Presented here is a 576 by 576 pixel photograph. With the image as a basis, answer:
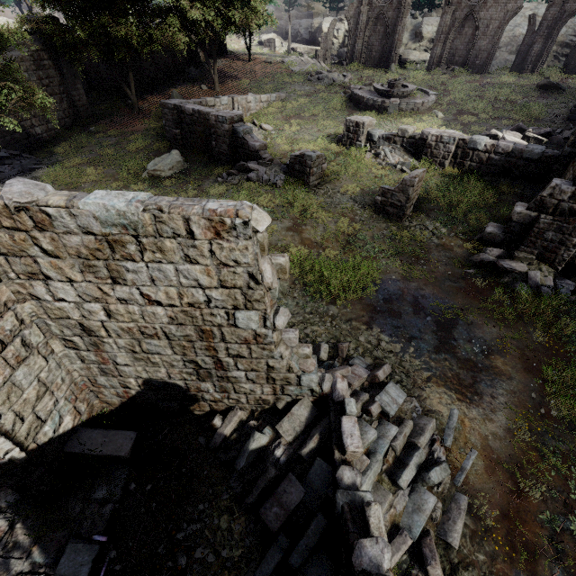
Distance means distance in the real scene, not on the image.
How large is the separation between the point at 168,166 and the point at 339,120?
12.1 meters

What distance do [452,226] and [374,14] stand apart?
30129 mm

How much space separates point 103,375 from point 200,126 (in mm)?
15624

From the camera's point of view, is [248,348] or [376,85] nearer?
[248,348]

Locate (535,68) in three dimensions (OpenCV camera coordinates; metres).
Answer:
(21.59, -19.08, 25.08)

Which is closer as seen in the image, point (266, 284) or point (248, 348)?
point (266, 284)

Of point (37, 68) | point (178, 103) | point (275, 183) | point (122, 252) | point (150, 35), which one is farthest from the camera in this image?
point (150, 35)

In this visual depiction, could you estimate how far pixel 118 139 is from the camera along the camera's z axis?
19.6m

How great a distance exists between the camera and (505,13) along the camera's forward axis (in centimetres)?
2425

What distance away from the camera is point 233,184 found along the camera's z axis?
13.9 metres

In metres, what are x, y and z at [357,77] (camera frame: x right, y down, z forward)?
(6.69, -20.16, 27.62)

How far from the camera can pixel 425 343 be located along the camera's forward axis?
800 cm

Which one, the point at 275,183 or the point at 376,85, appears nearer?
the point at 275,183

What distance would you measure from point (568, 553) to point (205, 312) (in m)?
7.33

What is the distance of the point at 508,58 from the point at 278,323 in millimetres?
46391

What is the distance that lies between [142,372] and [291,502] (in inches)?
145

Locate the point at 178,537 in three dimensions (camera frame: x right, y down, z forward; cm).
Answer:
(-195, 445, 513)

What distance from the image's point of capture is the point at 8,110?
11.6m

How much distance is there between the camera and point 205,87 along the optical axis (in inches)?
1042

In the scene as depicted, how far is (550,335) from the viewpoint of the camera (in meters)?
8.04

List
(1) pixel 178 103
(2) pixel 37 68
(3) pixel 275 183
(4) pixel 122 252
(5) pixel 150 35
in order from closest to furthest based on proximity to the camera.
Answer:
(4) pixel 122 252 < (3) pixel 275 183 < (1) pixel 178 103 < (2) pixel 37 68 < (5) pixel 150 35

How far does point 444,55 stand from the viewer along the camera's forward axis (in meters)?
27.5

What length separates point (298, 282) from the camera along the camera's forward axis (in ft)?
32.1
